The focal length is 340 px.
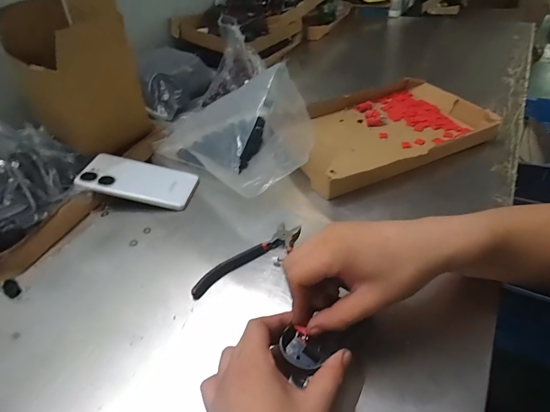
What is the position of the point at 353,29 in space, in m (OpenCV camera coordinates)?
(0.260, -0.585, 1.124)

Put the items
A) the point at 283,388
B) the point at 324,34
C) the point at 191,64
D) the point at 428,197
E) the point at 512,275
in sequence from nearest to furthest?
the point at 283,388 < the point at 512,275 < the point at 428,197 < the point at 191,64 < the point at 324,34

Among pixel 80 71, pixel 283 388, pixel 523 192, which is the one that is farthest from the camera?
pixel 523 192

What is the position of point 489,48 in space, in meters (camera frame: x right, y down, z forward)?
(0.730, -0.536, 1.156)

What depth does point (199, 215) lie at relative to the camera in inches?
20.35

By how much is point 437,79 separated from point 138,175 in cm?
118.0

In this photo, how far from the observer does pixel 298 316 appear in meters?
0.294

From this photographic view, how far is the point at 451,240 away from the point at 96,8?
55.8cm

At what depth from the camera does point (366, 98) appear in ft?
2.215

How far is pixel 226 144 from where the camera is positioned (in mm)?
628

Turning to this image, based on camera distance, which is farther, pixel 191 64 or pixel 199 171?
pixel 191 64

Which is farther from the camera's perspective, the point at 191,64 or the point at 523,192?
the point at 523,192

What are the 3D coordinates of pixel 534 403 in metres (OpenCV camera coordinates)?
(0.375, 0.286, 0.491)

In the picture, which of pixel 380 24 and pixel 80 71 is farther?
pixel 380 24

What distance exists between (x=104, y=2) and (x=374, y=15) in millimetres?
958

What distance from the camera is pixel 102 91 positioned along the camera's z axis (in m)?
0.575

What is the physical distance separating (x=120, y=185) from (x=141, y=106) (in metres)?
0.183

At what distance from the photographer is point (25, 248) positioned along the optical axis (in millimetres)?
423

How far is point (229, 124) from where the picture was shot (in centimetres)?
64.6

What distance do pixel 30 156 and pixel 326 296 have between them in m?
0.391

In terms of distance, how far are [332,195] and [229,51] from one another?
37.1 centimetres

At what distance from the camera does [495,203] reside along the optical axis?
45.0cm

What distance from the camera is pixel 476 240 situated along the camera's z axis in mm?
278
